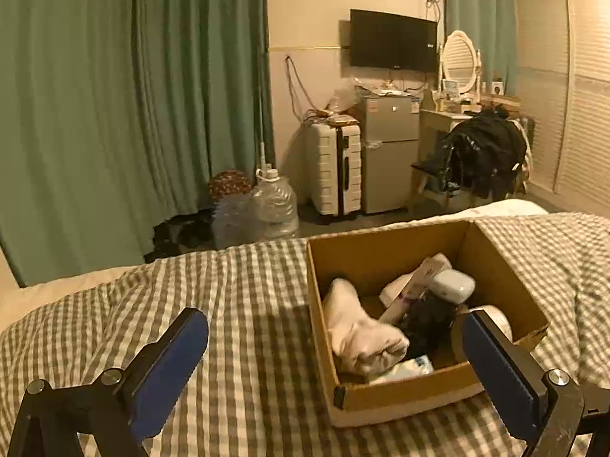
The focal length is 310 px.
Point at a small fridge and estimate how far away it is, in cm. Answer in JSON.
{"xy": [389, 153], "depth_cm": 193.8}
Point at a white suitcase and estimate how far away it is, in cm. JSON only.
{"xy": [336, 169], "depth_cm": 183.7}
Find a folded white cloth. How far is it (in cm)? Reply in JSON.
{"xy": [361, 332], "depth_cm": 28.9}
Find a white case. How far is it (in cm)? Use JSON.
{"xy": [454, 287], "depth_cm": 32.1}
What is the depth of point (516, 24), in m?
2.082
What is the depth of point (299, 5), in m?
1.715
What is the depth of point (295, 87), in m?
1.955
